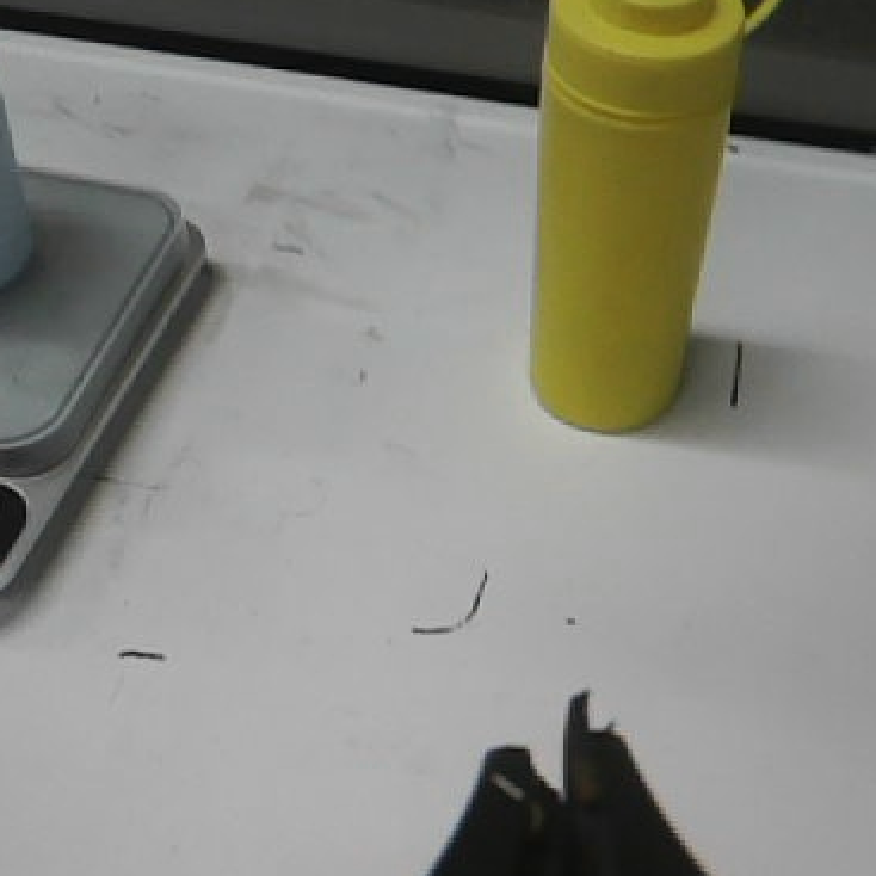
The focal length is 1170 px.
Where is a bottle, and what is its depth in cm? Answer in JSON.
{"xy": [643, 48], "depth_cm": 34.2}
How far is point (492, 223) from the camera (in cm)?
55.4
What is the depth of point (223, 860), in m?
0.361
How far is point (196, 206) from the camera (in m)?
0.552
